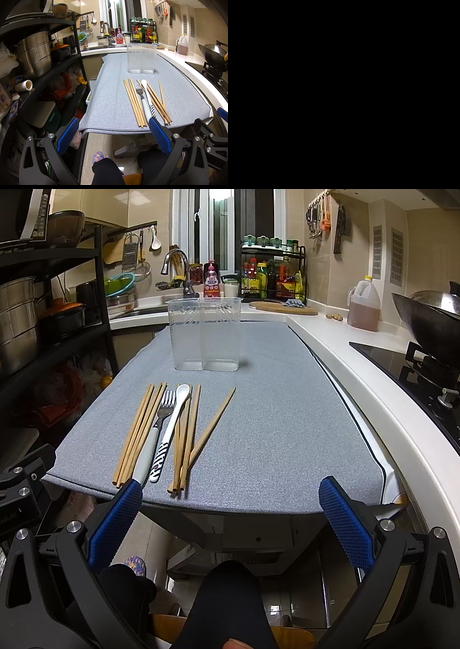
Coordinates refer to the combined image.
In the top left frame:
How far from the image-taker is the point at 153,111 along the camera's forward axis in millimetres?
229

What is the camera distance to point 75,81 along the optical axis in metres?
0.919

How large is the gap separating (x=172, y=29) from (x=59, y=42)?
4.643 feet

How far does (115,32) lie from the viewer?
115.9 centimetres

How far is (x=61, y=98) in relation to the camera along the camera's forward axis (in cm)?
59.9

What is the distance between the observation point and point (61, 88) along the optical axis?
67.2 cm

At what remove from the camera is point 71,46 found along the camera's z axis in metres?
0.829

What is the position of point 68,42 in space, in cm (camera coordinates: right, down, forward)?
(-54.2, -59.2, 80.1)

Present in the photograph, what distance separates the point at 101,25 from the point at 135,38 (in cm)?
60.2

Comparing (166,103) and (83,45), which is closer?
(166,103)

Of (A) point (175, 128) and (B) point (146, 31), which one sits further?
(B) point (146, 31)

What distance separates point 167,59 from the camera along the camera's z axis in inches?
22.49

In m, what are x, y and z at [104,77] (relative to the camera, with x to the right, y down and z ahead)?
(-0.048, -0.073, 0.423)

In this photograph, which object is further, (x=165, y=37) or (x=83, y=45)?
(x=83, y=45)

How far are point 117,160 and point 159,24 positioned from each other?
1.786 meters

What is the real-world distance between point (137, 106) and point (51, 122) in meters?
0.553

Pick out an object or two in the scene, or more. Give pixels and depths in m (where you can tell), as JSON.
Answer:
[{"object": "white spoon", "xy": [147, 94], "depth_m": 0.291}, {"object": "grey cloth-covered table", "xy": [114, 85], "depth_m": 0.359}, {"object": "clear two-compartment plastic holder", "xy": [141, 58]}, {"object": "black shelf rack", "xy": [56, 68], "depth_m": 0.495}]

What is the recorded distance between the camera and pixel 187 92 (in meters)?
0.283
